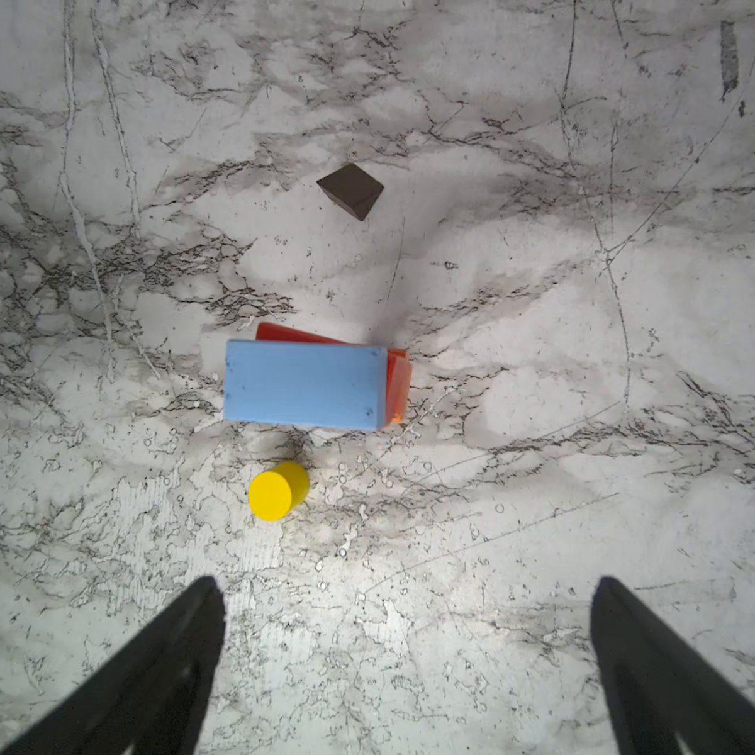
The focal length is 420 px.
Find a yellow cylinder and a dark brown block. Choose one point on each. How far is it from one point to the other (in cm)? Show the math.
Yellow cylinder: pixel (282, 486), depth: about 26.7 cm
Dark brown block: pixel (348, 184), depth: about 27.7 cm
Offset in the image plane: about 18.7 cm
Depth offset = 27.7 - 26.7 = 1.0 cm
Straight-line distance = sqrt(offset in the image plane^2 + depth offset^2) = sqrt(18.7^2 + 1.0^2) = 18.7 cm
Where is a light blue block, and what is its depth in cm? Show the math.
Location: (290, 384)
Edge pixels: (225, 379), (385, 389)
Span in pixels = sqrt((385 - 225)^2 + (389 - 379)^2) = 160 px
Real span: about 6.1 cm
Distance from the camera = focal length * real span / span in pixels = 420 * 6.1 / 160 = 16.0 cm
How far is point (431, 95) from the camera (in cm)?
28.7
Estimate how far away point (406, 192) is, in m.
0.288
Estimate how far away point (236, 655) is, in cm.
30.3
